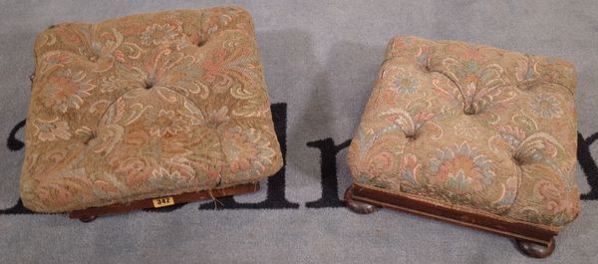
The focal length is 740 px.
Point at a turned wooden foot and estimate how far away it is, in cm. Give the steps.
Position in the image: (535, 248)
Opposite edges: (517, 246), (553, 250)
Apparent span = √((553 − 517)² + (250 − 246)²) = 36 px
Physical span ≈ 5.7 cm
Depth = focal length × physical span / apparent span = 740 × 5.7 / 36 = 117.2 cm
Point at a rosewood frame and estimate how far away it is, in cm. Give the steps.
Position in the image: (466, 218)
Opposite edges: (345, 192), (554, 242)
Apparent span = √((554 − 345)² + (242 − 192)²) = 215 px
Physical span ≈ 34.0 cm
Depth = focal length × physical span / apparent span = 740 × 34.0 / 215 = 117.0 cm
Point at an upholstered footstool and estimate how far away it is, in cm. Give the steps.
Position in the image: (147, 113)
Opposite edges: (27, 142), (264, 85)
Apparent span = √((264 − 27)² + (142 − 85)²) = 244 px
Physical span ≈ 37.6 cm
Depth = focal length × physical span / apparent span = 740 × 37.6 / 244 = 114.0 cm
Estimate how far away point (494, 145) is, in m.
1.089
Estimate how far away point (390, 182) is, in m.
1.106
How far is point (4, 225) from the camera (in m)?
1.263
